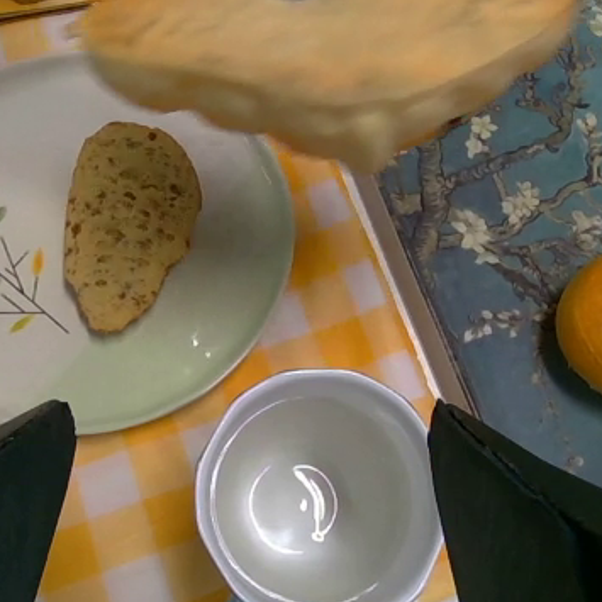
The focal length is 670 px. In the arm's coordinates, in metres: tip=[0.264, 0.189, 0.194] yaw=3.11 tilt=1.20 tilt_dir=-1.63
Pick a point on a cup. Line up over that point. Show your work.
Cup: at (317, 518)
Going straight down, the gripper lands at: (240, 466)
Error right in the image: about 0.036 m
Error up in the image: about -0.012 m
Image right, in the arm's axes = (cos(yaw), sin(yaw)) = (cos(3.11), sin(3.11)) = (-1.000, 0.032)
Image up, in the arm's axes = (-sin(yaw), cos(yaw)) = (-0.032, -1.000)
Move = error right * image right + error up * image up = 0.036 * (-1.000, 0.032) + (-0.012) * (-0.032, -1.000) = (-0.036, 0.013) m
Target = tip + move = (0.264, 0.189) + (-0.036, 0.013) = (0.228, 0.202) m
Length of the move = sqrt((-0.036)^2 + 0.013^2) = 0.038 m
Already lined up (within 0.02 m)? 0.038 >= 0.02, so no
